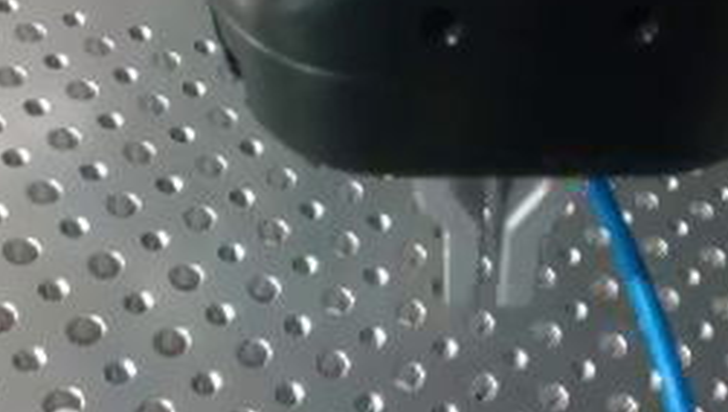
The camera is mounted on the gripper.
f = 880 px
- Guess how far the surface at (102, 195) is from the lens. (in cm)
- around 24.5cm
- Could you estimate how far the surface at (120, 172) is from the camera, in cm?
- around 25.1cm
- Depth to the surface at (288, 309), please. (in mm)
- around 233mm
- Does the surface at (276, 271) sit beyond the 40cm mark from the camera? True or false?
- false
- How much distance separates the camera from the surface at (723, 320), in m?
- around 0.261m
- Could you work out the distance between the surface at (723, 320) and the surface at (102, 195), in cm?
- around 18.4cm
